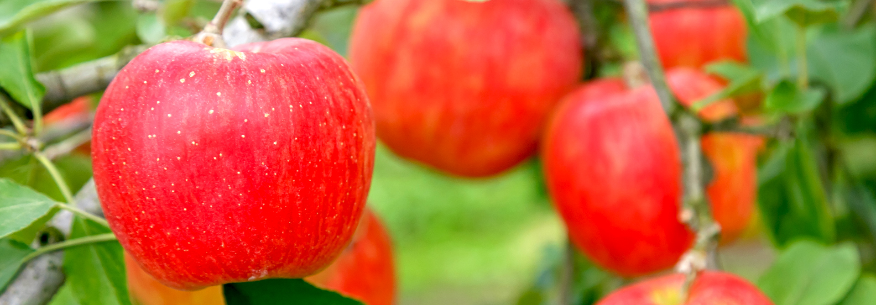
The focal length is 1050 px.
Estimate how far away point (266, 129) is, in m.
0.313
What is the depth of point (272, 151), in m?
0.315
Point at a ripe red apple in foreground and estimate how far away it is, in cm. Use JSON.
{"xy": [232, 160], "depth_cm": 31.3}
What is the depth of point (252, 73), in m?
0.317
